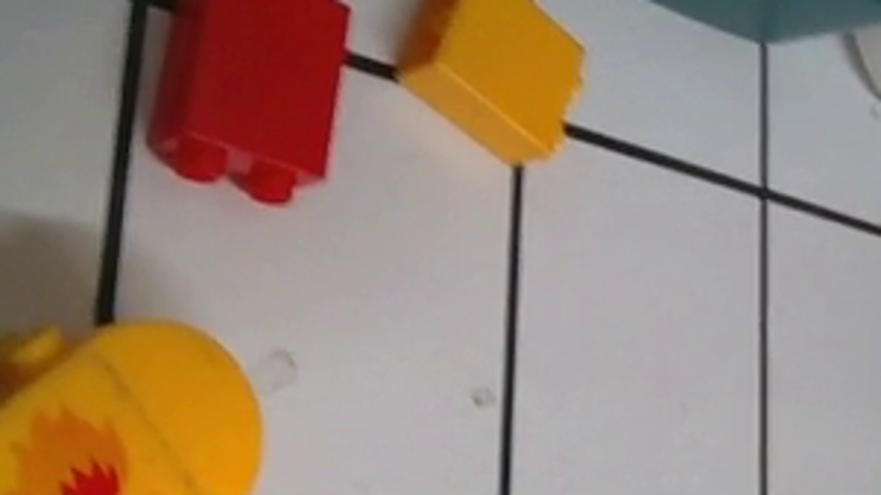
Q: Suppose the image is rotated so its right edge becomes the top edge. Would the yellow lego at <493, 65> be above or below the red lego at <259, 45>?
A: above
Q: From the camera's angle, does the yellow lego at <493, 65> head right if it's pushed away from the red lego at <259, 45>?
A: yes
